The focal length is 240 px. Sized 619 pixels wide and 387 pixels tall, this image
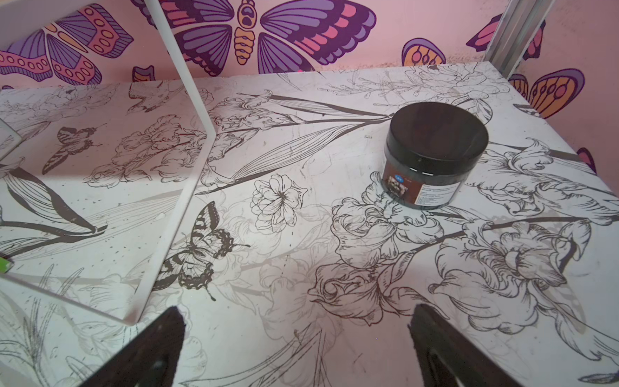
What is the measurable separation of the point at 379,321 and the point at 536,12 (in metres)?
0.45

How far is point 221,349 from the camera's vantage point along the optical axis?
16.0 cm

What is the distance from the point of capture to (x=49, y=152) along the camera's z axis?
288 millimetres

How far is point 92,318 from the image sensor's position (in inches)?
6.76

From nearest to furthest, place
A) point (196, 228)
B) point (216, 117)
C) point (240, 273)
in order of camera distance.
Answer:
point (240, 273) → point (196, 228) → point (216, 117)

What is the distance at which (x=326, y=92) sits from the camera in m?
0.35

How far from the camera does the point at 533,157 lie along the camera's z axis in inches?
10.23

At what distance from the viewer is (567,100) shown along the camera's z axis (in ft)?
1.02

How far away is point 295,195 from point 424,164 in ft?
0.38

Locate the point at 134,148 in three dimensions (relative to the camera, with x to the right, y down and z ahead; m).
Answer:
(-0.222, -0.054, 0.287)

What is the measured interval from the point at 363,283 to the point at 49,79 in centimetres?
65.3

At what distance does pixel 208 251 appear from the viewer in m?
0.20

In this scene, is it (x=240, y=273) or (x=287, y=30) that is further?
(x=287, y=30)

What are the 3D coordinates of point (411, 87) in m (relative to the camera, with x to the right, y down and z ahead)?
(0.146, -0.142, 0.345)

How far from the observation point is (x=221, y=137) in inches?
11.54

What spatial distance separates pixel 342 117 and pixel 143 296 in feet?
0.90

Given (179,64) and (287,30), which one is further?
(287,30)

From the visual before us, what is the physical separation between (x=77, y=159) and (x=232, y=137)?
0.639 ft

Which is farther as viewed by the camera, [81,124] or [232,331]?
[81,124]

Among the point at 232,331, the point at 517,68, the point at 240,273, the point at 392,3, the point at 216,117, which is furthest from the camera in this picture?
the point at 517,68

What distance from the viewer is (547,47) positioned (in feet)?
1.09

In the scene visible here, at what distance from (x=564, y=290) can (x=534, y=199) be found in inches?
3.12

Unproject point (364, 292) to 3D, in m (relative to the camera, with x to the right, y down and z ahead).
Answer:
(0.041, 0.068, 0.181)
